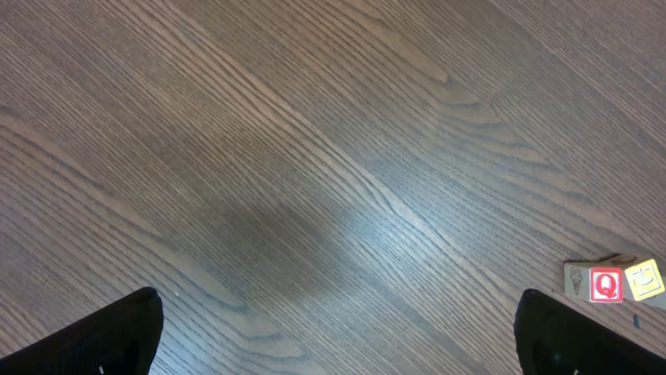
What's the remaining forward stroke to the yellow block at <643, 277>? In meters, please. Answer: 0.16
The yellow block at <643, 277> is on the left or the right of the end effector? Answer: right
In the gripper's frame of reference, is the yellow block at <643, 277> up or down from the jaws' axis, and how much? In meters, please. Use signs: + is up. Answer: -0.13
